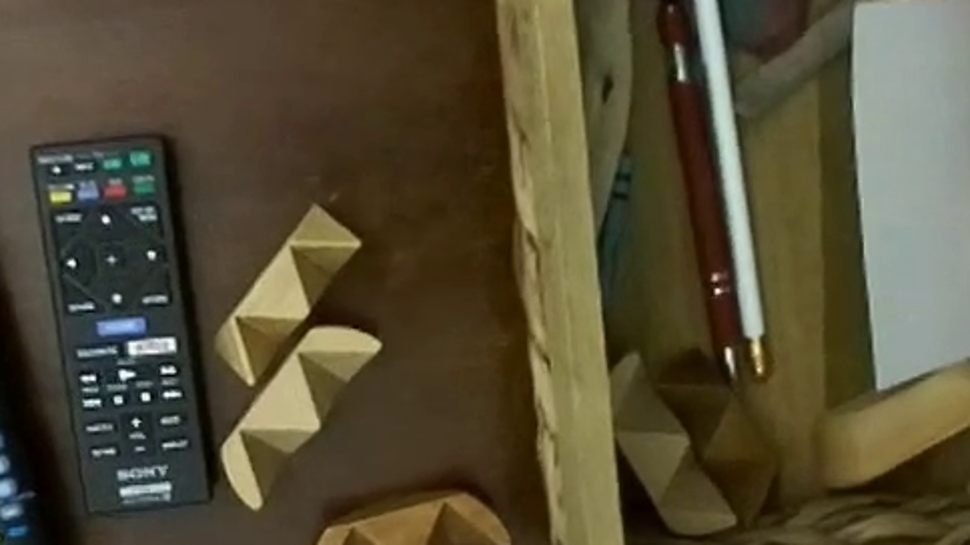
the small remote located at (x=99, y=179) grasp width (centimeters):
4.5
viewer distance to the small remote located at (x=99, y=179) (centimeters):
49.9
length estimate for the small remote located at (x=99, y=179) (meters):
0.128
